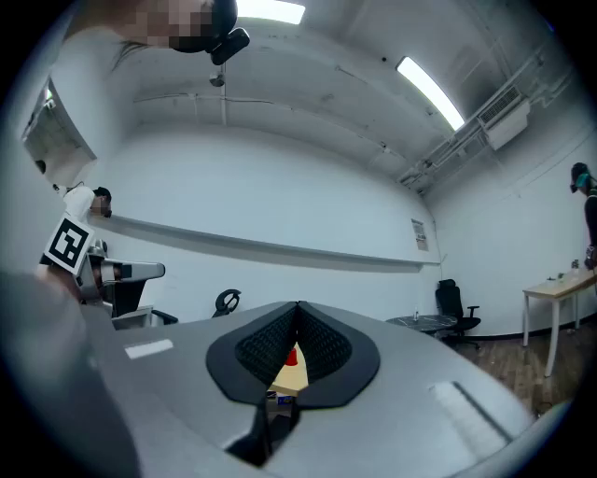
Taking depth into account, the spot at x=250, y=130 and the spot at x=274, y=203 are 127 cm apart.
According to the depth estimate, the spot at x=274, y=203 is 135 cm from the camera.
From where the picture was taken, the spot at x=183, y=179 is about 115 cm away.
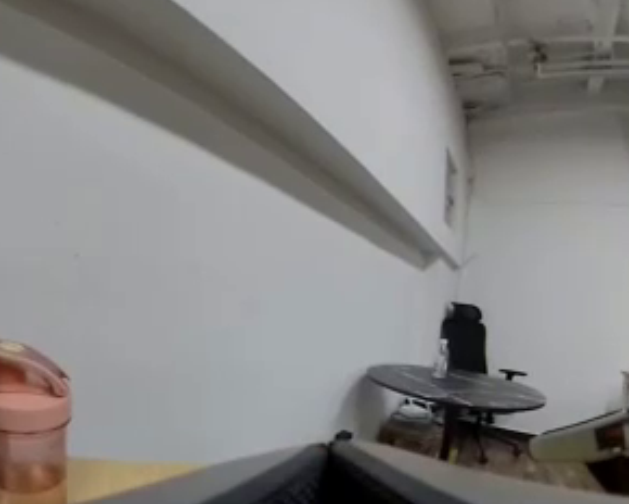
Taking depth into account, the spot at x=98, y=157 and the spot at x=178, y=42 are 28 cm apart.
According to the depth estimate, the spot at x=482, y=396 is 107 cm from the camera.
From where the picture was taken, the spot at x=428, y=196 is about 181 cm away.
